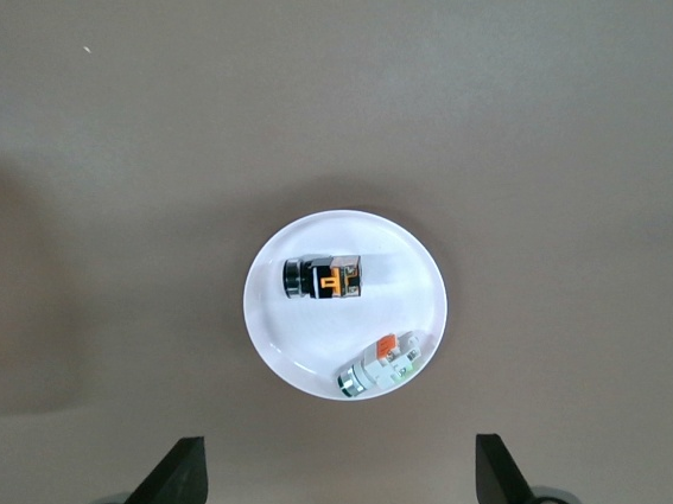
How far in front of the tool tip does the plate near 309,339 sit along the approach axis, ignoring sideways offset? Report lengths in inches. 10.9 in.
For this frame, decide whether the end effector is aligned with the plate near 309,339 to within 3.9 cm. No.
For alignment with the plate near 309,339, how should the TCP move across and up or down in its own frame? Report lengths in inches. 1.8 in to the left and 1.3 in down.
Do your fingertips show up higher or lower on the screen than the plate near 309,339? Lower.
